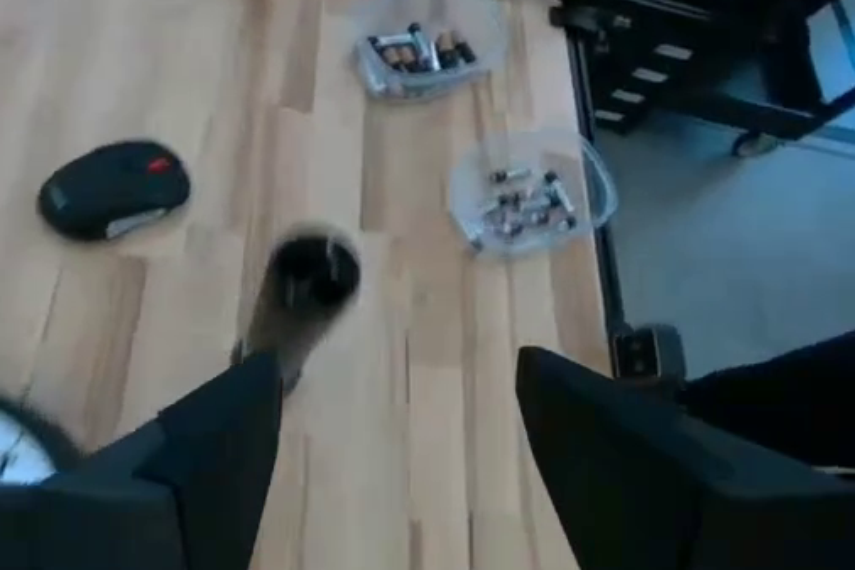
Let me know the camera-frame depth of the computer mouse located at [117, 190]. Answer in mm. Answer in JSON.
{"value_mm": 396}
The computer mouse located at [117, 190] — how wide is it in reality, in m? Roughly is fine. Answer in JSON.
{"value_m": 0.06}
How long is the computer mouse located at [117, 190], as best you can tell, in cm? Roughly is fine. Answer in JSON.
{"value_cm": 10}
